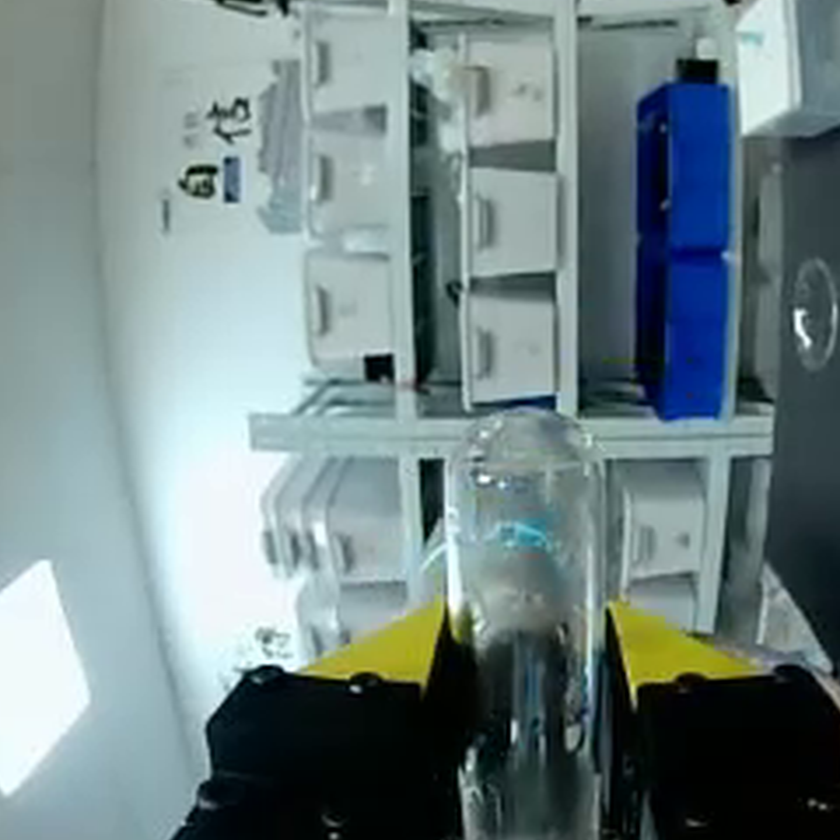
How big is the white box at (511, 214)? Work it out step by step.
Actual span ≈ 24.4 cm
Opposite edges: (511, 173), (511, 274)
Span in pixels = 274 − 173 = 101 px
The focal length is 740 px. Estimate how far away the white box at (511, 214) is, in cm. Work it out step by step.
Distance from the camera = focal length × actual span / span in pixels = 740 × 24.4 / 101 = 178.8 cm
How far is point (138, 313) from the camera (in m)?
2.446
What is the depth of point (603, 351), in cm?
242.4
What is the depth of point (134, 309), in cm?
244.5
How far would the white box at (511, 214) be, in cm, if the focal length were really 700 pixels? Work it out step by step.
Distance from the camera = focal length × actual span / span in pixels = 700 × 24.4 / 101 = 169.1 cm
